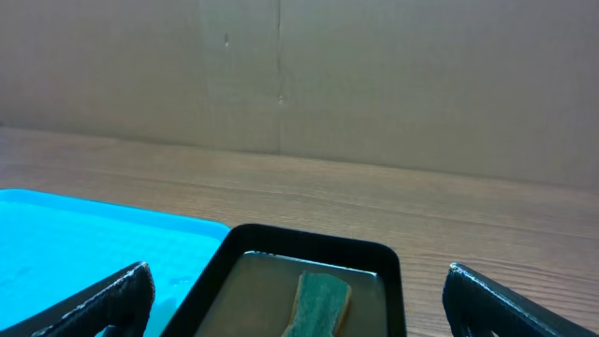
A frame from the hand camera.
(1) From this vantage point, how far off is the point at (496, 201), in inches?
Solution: Roughly 19.9 in
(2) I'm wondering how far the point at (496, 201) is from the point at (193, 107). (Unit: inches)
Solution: Roughly 23.9 in
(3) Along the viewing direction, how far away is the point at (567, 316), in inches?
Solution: Roughly 11.9 in
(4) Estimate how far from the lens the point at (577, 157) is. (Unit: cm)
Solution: Roughly 55.5 cm
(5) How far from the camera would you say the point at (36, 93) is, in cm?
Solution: Roughly 71.9 cm
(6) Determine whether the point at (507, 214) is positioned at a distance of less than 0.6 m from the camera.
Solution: Yes
